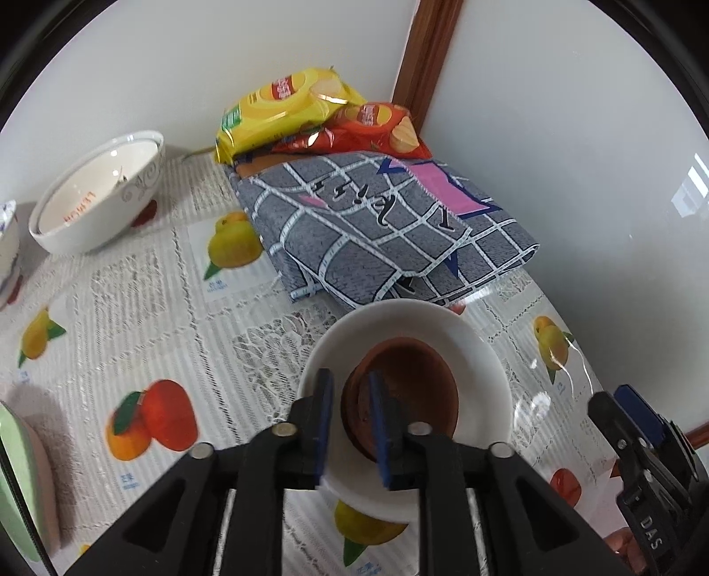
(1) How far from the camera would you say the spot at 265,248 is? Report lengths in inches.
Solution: 8.5
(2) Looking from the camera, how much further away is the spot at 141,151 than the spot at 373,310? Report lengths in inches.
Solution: 2.8
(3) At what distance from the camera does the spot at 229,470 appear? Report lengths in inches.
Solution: 2.5
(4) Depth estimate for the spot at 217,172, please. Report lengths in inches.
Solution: 11.2
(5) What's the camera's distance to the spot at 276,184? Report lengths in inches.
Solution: 8.4
